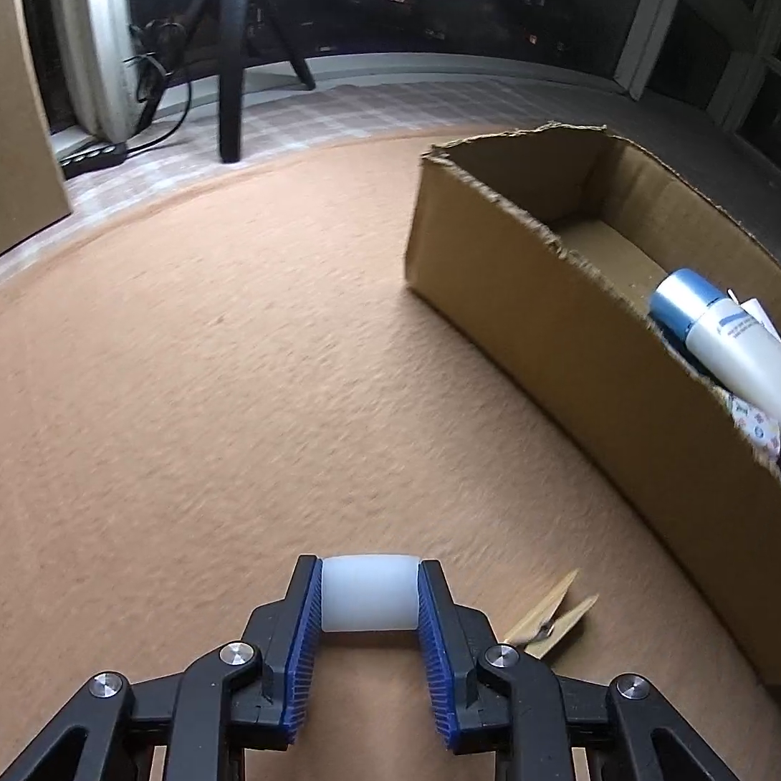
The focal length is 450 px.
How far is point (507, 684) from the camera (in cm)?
7.0
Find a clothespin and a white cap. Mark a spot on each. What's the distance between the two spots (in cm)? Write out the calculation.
Clothespin: pixel (544, 613), depth: about 11.7 cm
White cap: pixel (369, 593), depth: about 11.4 cm
Offset in the image plane: about 5.2 cm
Depth offset = 11.7 - 11.4 = 0.3 cm
Distance = sqrt(offset in the image plane^2 + depth offset^2) = sqrt(5.2^2 + 0.3^2) = 5.2 cm
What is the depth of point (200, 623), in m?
0.11
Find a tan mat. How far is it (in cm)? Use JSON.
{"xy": [136, 395], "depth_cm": 14.5}
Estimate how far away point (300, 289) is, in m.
0.17
